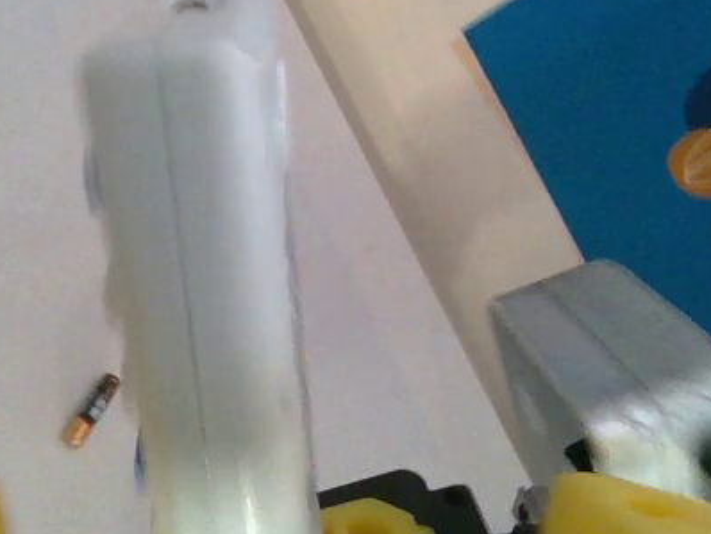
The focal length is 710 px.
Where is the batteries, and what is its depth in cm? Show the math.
Location: (92, 409)
Endpoints: (67, 446), (117, 376)
Size in pixels = √((117 − 67)² + (446 − 376)²) = 86 px
True size ≈ 4.4 cm
Depth = focal length × true size / size in pixels = 710 × 4.4 / 86 = 36.3 cm
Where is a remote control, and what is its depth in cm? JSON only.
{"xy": [209, 358], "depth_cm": 7.4}
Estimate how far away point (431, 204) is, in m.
0.77
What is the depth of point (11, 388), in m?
0.33
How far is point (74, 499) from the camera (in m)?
0.33
